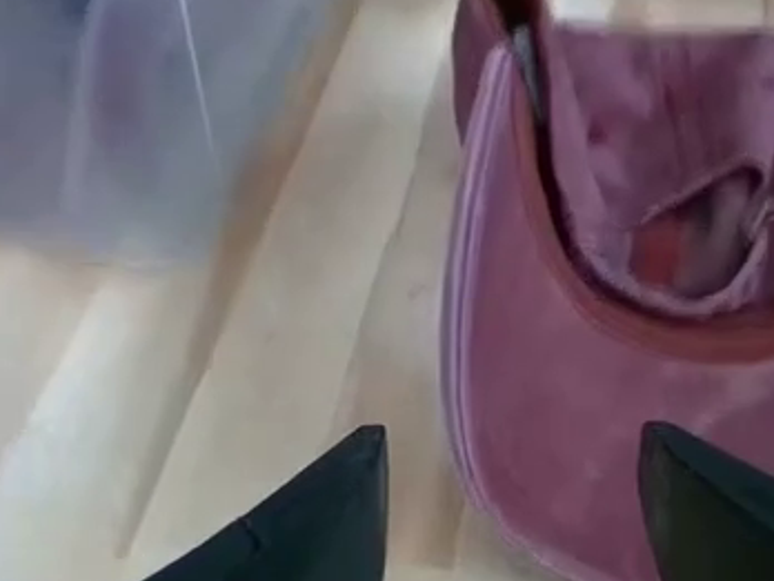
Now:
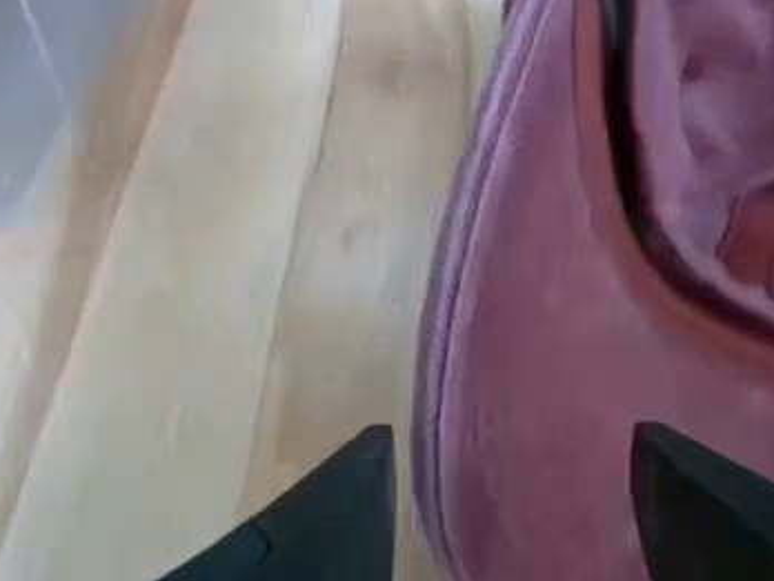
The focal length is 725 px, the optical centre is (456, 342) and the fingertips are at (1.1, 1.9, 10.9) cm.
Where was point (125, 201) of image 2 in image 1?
[255, 262]
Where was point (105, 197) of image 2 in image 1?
[241, 258]
